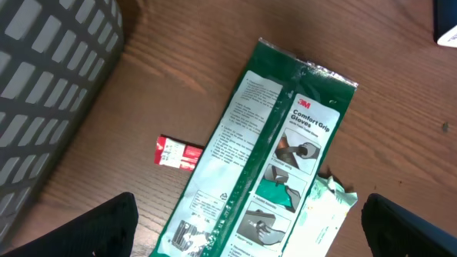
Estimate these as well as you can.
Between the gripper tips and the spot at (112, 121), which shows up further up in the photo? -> the spot at (112, 121)
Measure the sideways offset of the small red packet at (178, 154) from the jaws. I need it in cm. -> 8.6 left
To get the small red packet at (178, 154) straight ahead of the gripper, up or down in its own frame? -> down
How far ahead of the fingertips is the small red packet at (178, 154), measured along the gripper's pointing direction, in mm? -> 188
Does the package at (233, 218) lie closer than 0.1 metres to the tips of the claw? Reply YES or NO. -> NO
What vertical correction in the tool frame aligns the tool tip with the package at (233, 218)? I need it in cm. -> 15.3 down
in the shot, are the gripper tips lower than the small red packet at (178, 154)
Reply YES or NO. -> YES
